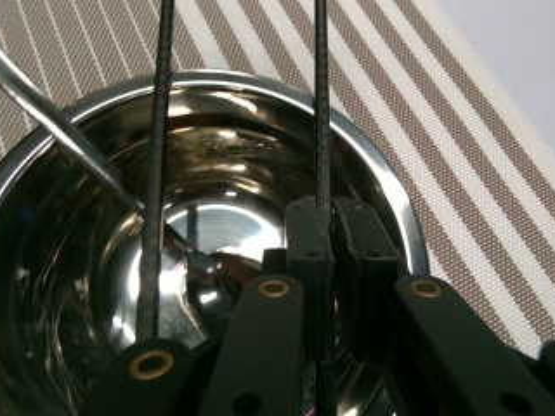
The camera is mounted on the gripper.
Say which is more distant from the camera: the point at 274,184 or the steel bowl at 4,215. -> The point at 274,184
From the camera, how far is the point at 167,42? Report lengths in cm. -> 13.3 centimetres
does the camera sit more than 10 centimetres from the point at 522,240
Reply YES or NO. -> YES
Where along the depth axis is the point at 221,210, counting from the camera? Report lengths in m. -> 0.163 metres
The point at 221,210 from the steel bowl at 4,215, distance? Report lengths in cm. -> 7.5 centimetres
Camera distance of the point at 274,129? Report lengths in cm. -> 14.1 centimetres
